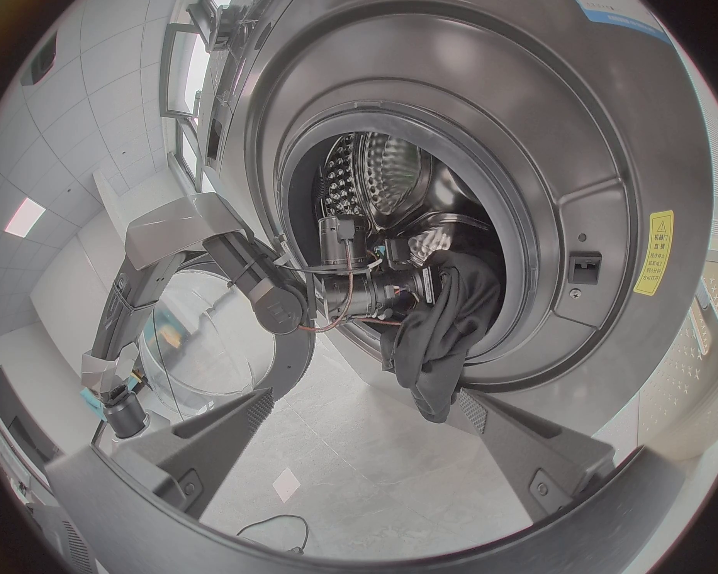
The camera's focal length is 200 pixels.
### Pixel [437, 134] and pixel [519, 187]: distance? Give it in centimetres. Return JSON.
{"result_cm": 5.8}

### Pixel [437, 134] — depth? Give it in centimetres. Return JSON.
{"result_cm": 9.7}

### camera to pixel [519, 187] distance pls
Give it in centimetres. Return JSON.
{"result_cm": 8.9}

### How far away does pixel [448, 432] sit from the point where this was shot? Give it in centimetres. Return JSON.
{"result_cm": 40.0}

